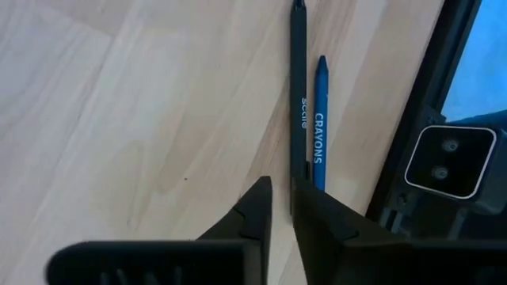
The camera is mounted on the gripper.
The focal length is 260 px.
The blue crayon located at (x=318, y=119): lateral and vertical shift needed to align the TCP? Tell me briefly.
2.9cm to the right and 1.6cm up.
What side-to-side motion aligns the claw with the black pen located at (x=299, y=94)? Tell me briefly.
Roughly 1.6cm to the right for the black pen located at (x=299, y=94).
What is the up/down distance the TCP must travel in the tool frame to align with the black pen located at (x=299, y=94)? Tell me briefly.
Roughly 3.1cm up.
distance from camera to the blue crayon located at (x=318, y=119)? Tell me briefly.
Close to 16.1cm.
